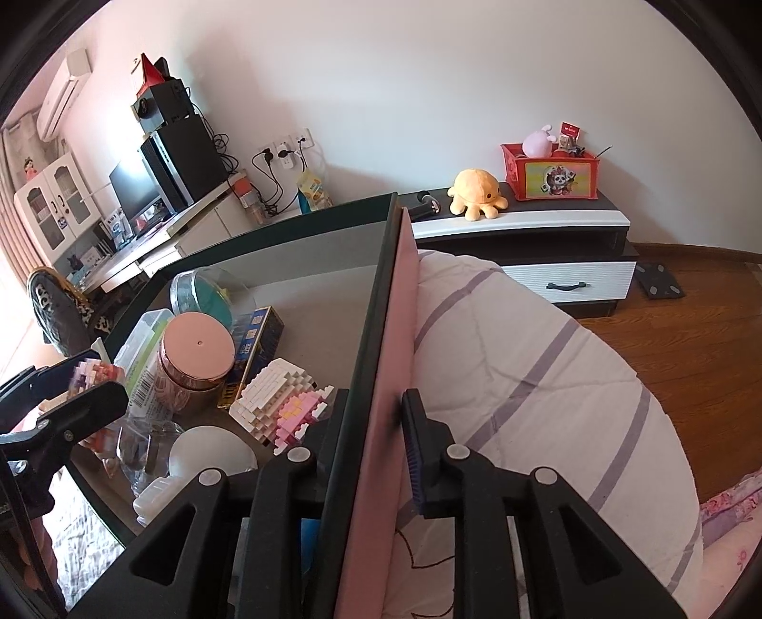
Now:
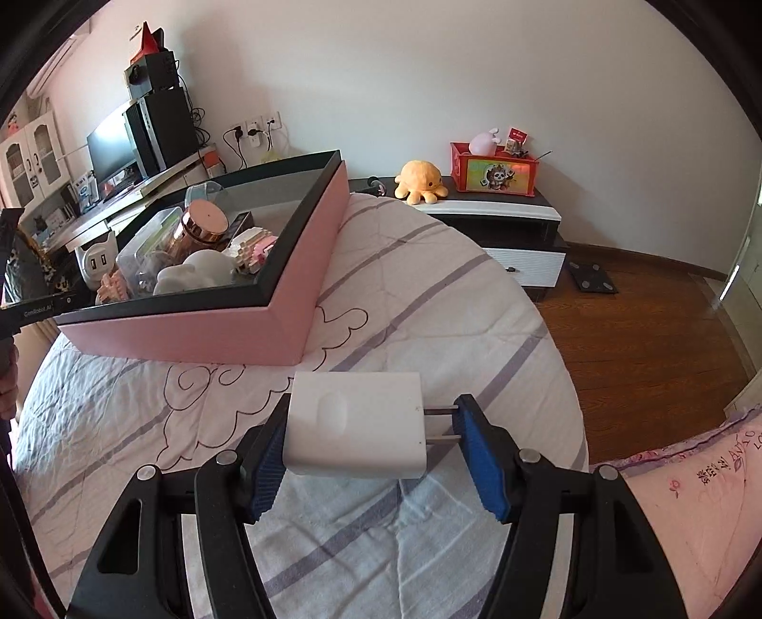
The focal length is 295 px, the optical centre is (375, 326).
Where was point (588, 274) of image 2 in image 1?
[654, 277]
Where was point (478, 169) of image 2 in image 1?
[537, 174]
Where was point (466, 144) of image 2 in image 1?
[518, 145]
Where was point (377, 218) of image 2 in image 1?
[476, 321]
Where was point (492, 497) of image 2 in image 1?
on the gripper
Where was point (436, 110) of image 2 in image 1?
[480, 110]
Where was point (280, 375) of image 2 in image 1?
out of view
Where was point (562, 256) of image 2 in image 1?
[632, 265]
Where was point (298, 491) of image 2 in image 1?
out of view
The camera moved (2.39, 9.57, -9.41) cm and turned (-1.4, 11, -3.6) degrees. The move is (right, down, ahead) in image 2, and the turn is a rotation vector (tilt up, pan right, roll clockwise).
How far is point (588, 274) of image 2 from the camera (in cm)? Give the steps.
Match in image 1: (654, 277)
Lens distortion: too large to triangulate
Depth ~ 120.2 cm
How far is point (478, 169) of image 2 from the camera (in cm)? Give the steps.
Match in image 1: (537, 174)
Lens distortion: too large to triangulate
Depth ~ 93.5 cm
